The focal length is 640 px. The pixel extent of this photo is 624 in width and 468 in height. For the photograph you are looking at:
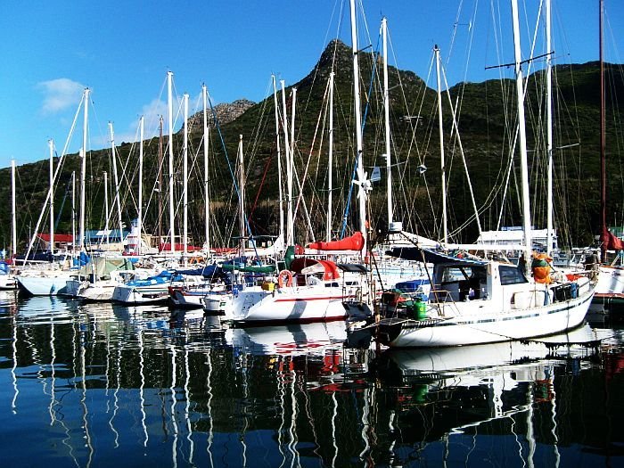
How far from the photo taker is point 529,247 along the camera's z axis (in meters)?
22.0

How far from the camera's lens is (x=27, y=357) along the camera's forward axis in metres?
20.0

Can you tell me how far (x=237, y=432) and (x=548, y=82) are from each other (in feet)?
84.8

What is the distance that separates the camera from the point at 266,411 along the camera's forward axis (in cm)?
1267

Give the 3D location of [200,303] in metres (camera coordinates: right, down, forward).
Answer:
(-6.45, 4.01, 36.94)

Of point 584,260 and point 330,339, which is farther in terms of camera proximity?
point 584,260

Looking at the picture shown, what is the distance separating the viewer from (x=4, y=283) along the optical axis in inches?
2251

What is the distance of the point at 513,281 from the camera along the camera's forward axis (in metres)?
20.3

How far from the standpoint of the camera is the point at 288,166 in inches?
1535

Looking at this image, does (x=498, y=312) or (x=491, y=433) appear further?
(x=498, y=312)

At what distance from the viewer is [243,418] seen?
1215cm

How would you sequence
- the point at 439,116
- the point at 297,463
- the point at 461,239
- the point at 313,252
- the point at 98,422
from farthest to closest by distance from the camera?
the point at 461,239
the point at 439,116
the point at 313,252
the point at 98,422
the point at 297,463

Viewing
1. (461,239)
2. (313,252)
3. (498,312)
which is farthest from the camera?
(461,239)

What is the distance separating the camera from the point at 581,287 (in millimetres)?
24328

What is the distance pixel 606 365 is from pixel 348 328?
7.09 m

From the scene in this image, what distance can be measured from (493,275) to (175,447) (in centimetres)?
1251

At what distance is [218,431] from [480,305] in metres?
10.7

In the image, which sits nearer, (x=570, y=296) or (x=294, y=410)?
(x=294, y=410)

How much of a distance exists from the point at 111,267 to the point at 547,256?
33.7 metres

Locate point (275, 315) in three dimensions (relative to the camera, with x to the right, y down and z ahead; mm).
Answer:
(-1596, 3500, 27625)

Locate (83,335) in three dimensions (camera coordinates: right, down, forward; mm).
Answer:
(-8977, 3990, 25141)

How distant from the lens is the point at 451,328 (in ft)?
62.0

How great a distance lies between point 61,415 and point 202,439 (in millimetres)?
3549
